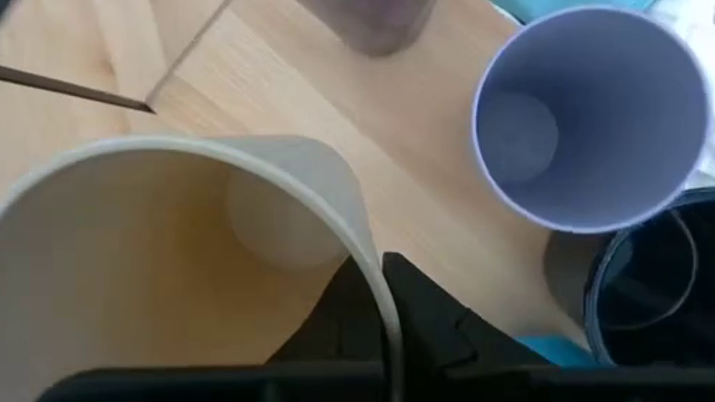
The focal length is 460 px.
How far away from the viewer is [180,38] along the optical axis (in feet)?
1.14

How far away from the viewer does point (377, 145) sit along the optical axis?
0.29 m

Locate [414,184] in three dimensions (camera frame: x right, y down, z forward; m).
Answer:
(0.036, -0.011, 0.290)

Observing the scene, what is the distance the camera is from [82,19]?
1.178 ft

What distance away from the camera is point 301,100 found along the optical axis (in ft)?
0.96

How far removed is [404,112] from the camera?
0.29 metres

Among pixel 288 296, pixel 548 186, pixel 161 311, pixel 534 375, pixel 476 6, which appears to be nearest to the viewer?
pixel 534 375

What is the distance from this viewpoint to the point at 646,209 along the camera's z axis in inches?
6.12

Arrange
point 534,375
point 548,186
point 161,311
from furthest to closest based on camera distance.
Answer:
point 548,186, point 161,311, point 534,375

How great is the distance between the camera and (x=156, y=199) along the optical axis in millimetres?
125

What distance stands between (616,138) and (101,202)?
0.20 meters

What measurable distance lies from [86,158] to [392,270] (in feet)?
0.20

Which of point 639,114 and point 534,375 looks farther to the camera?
point 639,114

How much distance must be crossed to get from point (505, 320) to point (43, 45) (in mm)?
414

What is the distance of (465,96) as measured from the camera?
282 mm

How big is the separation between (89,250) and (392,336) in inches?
3.10

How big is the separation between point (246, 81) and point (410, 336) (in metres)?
0.26

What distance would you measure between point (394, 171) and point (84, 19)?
11.17 inches

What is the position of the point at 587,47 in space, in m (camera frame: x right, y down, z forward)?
(0.088, -0.059, 0.178)

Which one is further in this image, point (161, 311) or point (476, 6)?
point (476, 6)

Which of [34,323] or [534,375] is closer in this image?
[534,375]

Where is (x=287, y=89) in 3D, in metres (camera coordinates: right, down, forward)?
(-0.045, -0.072, 0.294)

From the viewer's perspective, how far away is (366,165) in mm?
293
